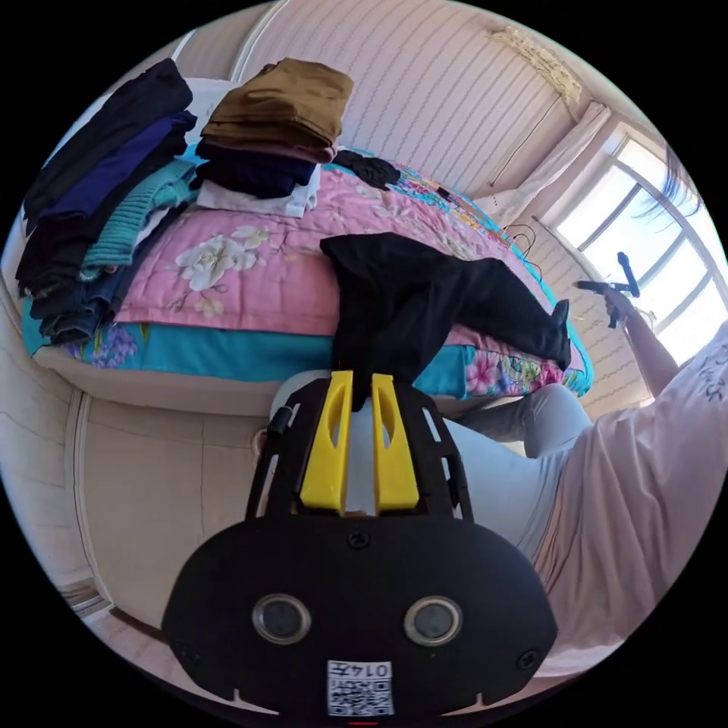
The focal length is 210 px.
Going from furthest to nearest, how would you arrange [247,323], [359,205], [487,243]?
[487,243] > [359,205] > [247,323]

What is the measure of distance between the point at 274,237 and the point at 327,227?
0.433ft

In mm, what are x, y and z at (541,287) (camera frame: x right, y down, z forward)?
(1143, -547, 1053)

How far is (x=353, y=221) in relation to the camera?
483mm

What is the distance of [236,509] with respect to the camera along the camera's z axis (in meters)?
0.59

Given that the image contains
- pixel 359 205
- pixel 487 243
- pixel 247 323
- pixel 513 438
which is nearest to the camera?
pixel 247 323

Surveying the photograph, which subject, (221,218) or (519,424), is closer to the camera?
(221,218)

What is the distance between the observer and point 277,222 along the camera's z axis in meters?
0.37

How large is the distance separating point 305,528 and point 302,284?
1.144ft

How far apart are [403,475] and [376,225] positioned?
0.63 metres

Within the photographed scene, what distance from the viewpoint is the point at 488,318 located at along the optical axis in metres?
0.43

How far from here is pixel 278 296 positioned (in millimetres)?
307

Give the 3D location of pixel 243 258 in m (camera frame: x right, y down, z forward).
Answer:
(-0.212, -0.193, 0.300)

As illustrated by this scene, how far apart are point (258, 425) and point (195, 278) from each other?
0.64 metres

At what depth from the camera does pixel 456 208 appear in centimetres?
113.0

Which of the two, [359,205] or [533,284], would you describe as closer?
[359,205]

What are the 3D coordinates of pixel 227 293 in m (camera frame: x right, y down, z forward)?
(-0.213, -0.119, 0.274)

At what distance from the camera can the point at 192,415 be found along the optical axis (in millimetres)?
665

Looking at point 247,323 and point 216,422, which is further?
point 216,422

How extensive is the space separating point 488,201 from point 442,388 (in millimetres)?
2457

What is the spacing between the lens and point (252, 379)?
1.050 feet

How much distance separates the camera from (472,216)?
1205mm

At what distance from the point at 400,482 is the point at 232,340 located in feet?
1.05
